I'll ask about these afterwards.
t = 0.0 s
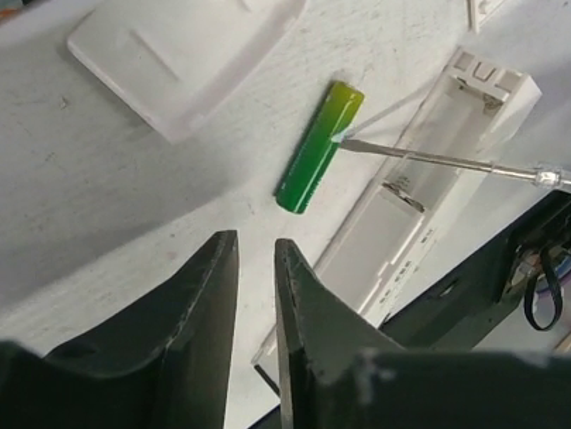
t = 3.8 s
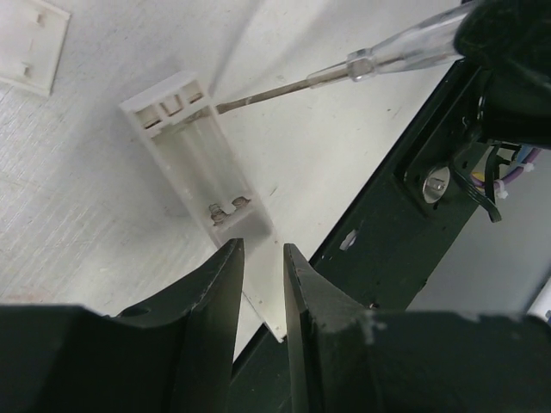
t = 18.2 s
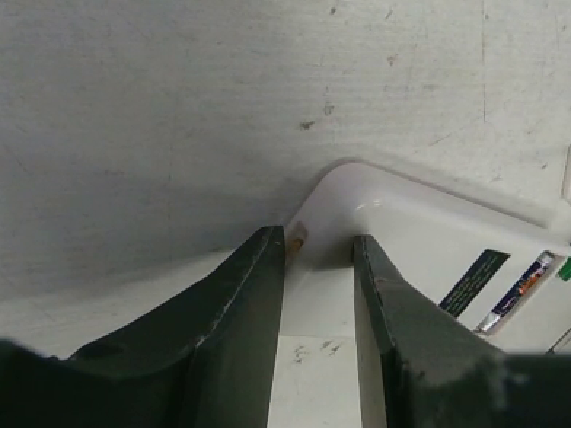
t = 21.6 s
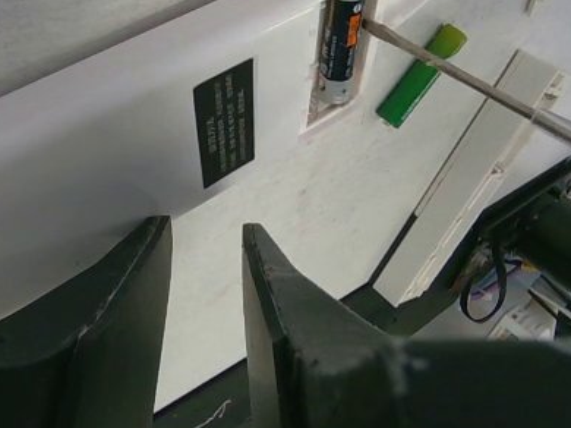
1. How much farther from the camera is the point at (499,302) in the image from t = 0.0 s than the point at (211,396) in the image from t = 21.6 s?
11.6 centimeters
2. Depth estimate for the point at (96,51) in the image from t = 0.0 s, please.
11.2 centimeters
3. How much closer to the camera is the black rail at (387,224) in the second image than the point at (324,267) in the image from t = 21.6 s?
4.1 centimeters
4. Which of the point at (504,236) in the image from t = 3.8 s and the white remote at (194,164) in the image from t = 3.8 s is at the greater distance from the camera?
The point at (504,236) in the image from t = 3.8 s
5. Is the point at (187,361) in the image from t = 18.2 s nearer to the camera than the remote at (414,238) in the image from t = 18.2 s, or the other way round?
The point at (187,361) in the image from t = 18.2 s
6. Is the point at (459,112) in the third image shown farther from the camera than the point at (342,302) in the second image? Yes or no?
Yes
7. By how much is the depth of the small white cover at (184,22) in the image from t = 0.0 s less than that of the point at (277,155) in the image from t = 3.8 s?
5.8 centimeters
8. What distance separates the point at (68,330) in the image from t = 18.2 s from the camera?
14.6 centimeters
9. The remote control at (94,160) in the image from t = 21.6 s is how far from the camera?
11.6 centimeters
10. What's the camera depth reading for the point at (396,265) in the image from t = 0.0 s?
20.6 centimeters
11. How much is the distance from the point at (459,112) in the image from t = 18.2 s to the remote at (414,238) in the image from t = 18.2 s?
3.8 centimeters
